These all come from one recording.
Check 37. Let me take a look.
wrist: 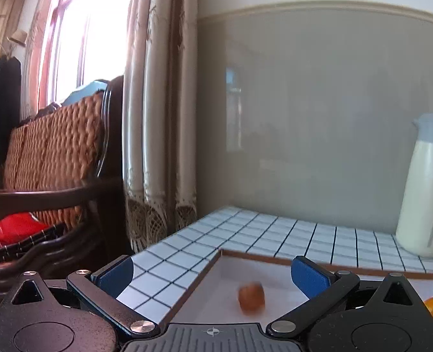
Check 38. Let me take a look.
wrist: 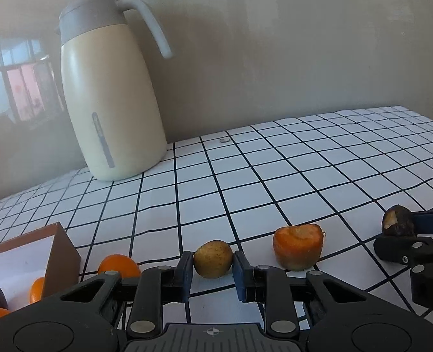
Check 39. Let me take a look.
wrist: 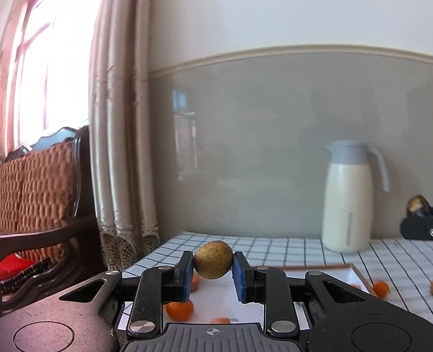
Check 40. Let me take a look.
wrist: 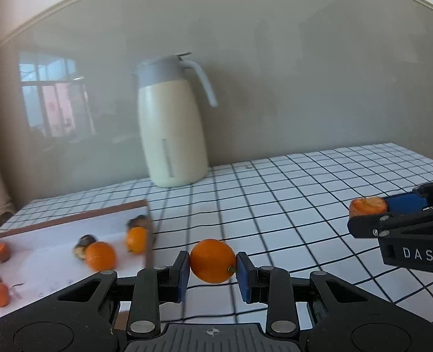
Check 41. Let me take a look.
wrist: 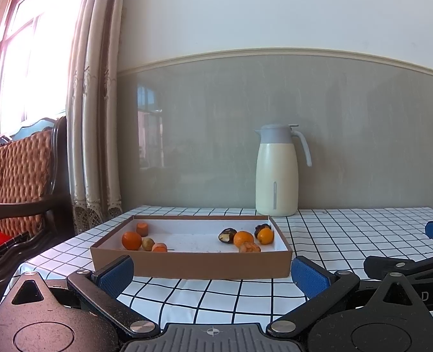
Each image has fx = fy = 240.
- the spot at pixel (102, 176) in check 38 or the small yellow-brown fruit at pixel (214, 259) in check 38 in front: the small yellow-brown fruit at pixel (214, 259) in check 38
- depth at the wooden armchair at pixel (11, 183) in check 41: 34.2 inches
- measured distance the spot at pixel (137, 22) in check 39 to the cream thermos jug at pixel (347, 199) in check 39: 33.4 inches
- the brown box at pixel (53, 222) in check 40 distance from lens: 12.3 inches
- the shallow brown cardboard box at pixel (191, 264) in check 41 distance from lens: 13.5 inches
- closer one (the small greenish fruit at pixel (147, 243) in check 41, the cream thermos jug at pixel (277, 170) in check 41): the small greenish fruit
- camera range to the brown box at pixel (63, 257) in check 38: 6.2 inches
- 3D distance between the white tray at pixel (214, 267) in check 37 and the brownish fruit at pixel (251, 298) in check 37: 2.4 inches
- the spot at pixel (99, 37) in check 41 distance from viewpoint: 30.1 inches
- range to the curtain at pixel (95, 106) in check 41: 31.0 inches
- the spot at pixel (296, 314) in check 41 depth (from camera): 2.5 inches
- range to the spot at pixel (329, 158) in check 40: 21.1 inches
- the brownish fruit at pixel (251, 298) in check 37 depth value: 9.2 inches
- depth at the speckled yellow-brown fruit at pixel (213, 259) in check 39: 5.3 inches
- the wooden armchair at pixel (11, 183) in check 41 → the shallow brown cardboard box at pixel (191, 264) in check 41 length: 43.9 inches
